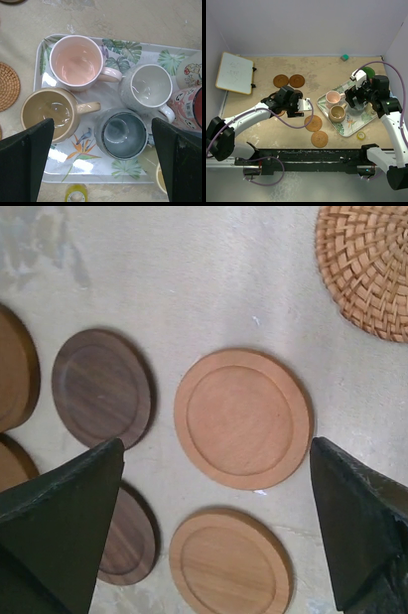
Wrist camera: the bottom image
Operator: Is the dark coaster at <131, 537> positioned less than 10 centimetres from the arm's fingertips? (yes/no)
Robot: No.
